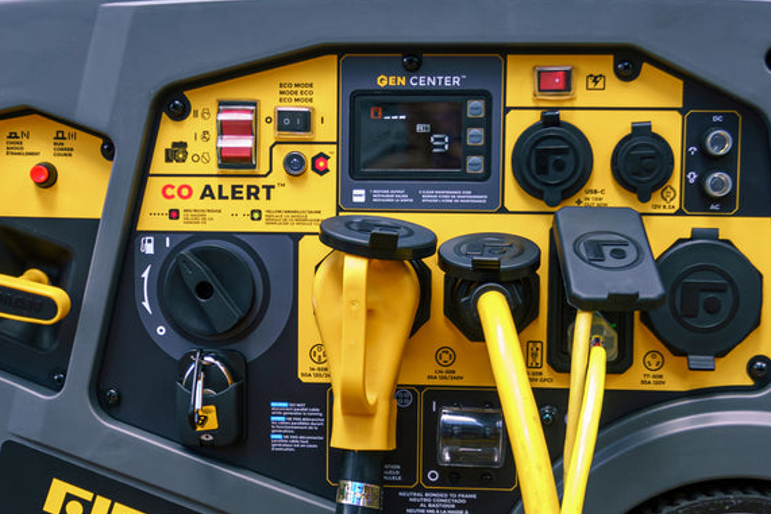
Operator: Report the point-to-point distance between the portable generator at (192, 343) and the gray plastic housing at (273, 11). Answer in centimetres.
Robot: 20 centimeters
Operator: How long would a straight line from the point at (238, 343) to the yellow electrical plug at (367, 320) be? Answer in centimetres.
Robot: 10 centimeters
Operator: How far is the point at (73, 439) from where the picture was taken? Answer in centimetres.
Robot: 93 centimeters
Operator: Guess how far the gray plastic housing is from the lens. Answer in centimetres.
Robot: 90 centimeters
Operator: How far does the point at (73, 439) sit from the point at (723, 188)? Answer in centimetres.
Robot: 40 centimeters
Operator: How far from the camera would you say the yellow electrical plug is? Answer in centimetres.
Robot: 87 centimeters
Operator: i need the depth for the portable generator
Answer in centimetres.
Robot: 93 centimeters
